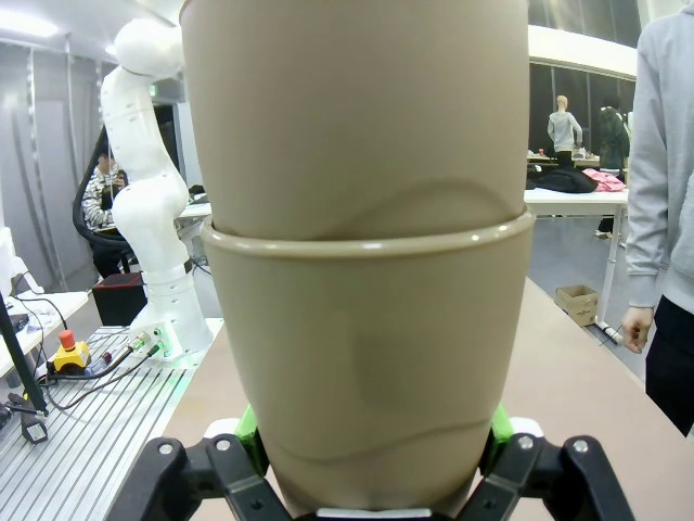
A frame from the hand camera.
farther one between pixel (142, 227) and pixel (540, 194) - pixel (540, 194)
extra depth of pixel (48, 261) over pixel (139, 404) - 2.49 m
pixel (78, 114) depth - 3.38 m
estimated depth of pixel (125, 111) - 0.65 m
depth to pixel (498, 63) - 0.05 m
